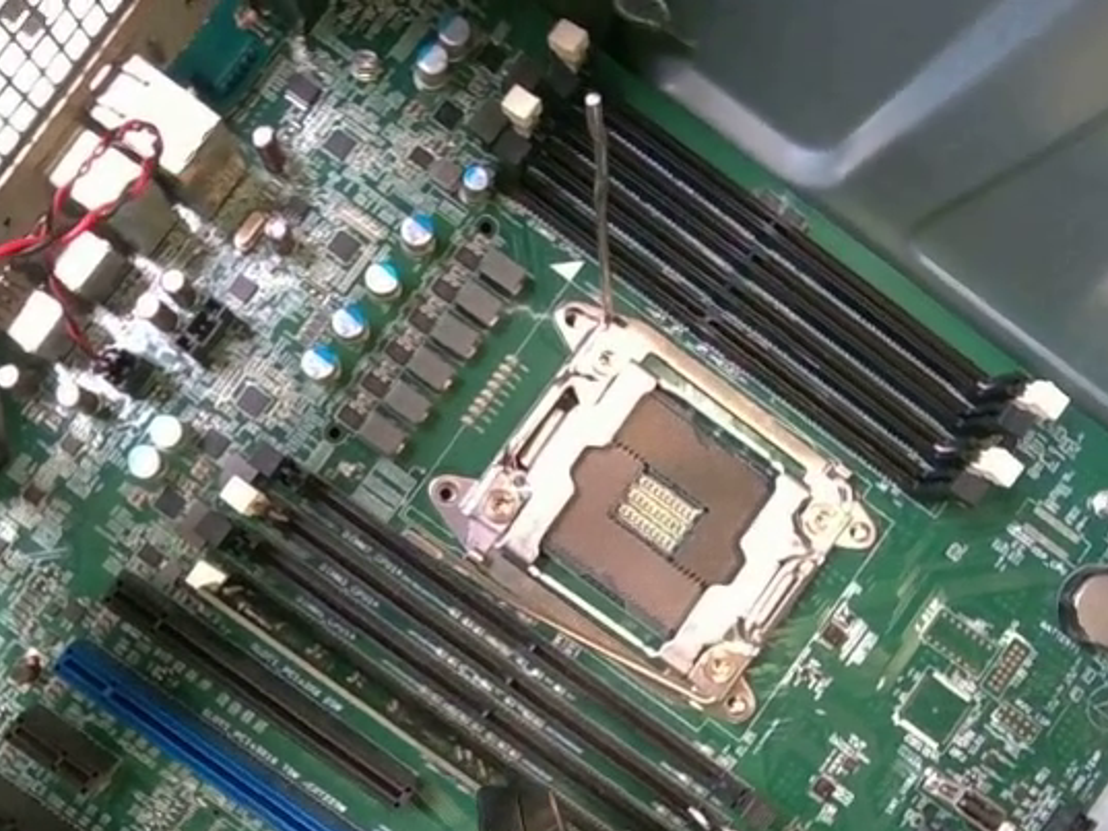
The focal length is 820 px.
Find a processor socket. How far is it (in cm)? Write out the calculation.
Pixel: (653, 516)
Edge pixels: (522, 422), (785, 611)
Apparent size = sqrt((785 - 522)^2 + (611 - 422)^2) = 324 px
Physical size ≈ 8.4 cm
Depth = focal length * physical size / apparent size = 820 * 8.4 / 324 = 21.3 cm
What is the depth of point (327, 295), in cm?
21.0
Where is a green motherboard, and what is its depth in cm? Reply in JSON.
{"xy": [923, 665], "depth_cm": 21.6}
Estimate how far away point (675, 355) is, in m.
0.212
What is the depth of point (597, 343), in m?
0.210
